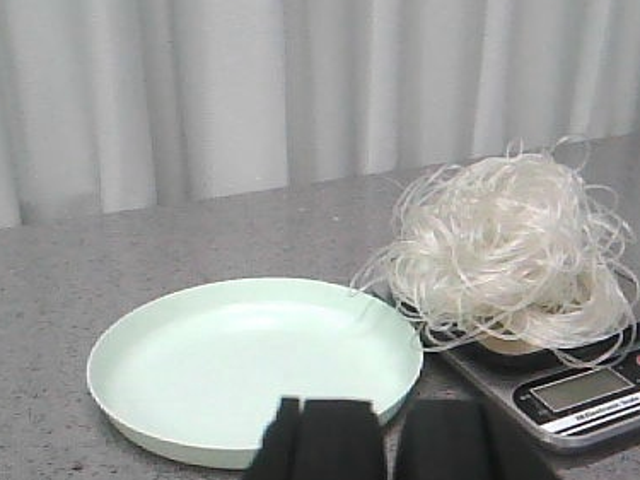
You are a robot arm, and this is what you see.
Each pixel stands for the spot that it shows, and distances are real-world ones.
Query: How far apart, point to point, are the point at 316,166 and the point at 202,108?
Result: It comes to 0.131 m.
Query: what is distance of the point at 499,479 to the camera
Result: About 0.092 m.
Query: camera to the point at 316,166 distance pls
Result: Close to 0.836 m.
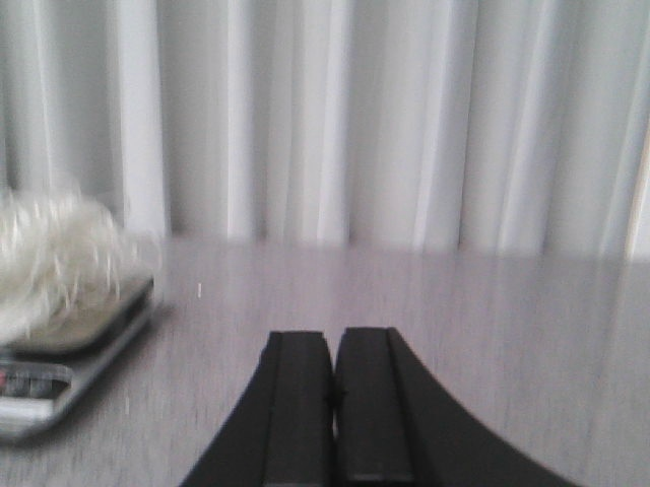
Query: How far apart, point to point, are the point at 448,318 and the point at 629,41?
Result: It comes to 0.474 m.
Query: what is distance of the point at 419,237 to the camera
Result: About 0.732 m.
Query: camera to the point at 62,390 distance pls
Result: Close to 0.302 m.
